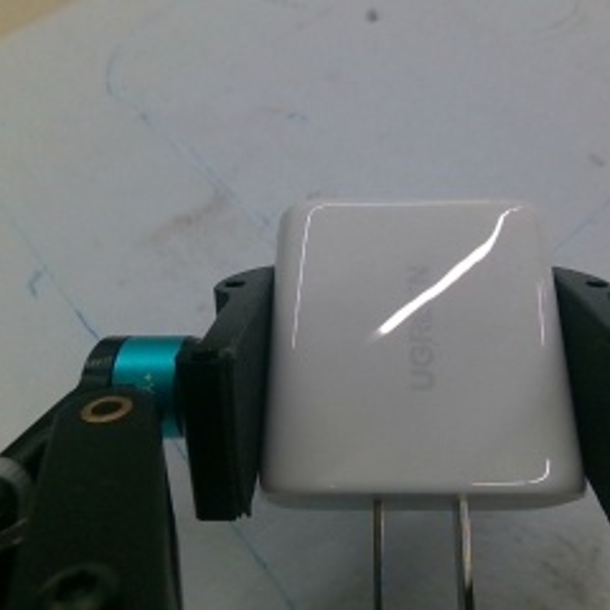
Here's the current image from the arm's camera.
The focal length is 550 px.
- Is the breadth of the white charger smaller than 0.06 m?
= Yes.
